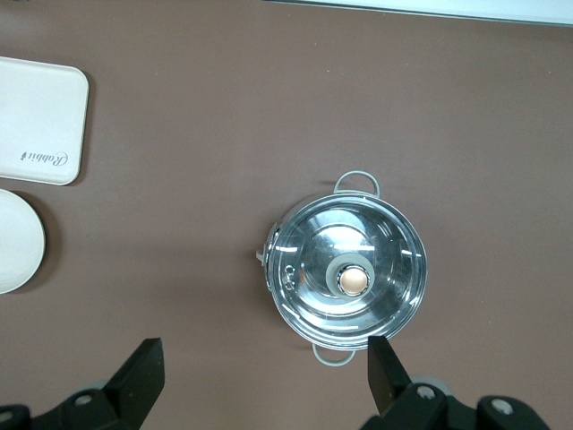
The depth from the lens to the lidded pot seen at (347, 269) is 49 cm.
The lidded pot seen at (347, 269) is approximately 25 cm in width.
